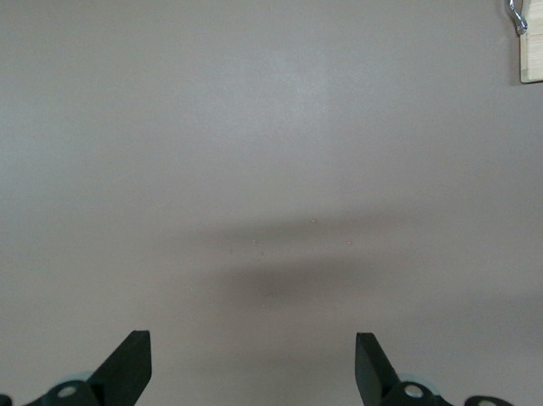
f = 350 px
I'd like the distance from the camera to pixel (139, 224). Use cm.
Close to 51.3 centimeters.
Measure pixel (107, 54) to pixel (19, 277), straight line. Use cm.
Around 36.4 centimeters.
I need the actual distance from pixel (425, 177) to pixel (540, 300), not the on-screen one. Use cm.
Around 25.1 centimeters, point to point.
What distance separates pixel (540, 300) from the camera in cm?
It's roughly 49.1 centimeters from the lens.
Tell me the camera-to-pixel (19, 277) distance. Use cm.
Roughly 53.7 centimeters.
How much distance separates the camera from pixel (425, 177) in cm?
It's about 47.7 centimeters away.
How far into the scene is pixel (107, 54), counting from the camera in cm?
47.9 centimeters, roughly.
